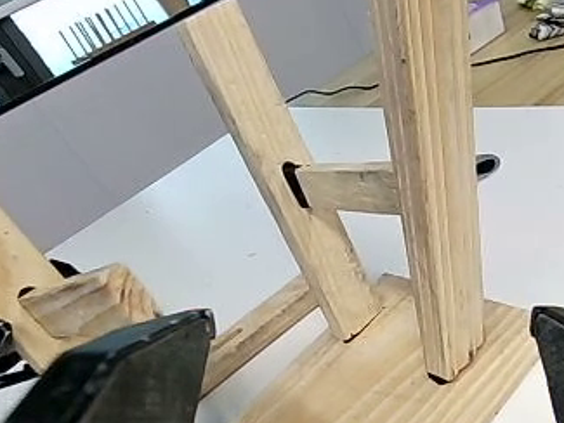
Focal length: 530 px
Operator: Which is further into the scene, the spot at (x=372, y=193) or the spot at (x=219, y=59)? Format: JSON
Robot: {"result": "spot at (x=219, y=59)"}
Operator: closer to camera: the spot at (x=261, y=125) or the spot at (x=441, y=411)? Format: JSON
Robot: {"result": "spot at (x=441, y=411)"}
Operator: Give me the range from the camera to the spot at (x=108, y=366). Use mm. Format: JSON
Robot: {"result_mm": 70}
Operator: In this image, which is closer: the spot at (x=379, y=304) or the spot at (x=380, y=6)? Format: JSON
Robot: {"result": "spot at (x=380, y=6)"}
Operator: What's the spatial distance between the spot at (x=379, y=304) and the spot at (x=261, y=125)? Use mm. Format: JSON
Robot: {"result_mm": 148}
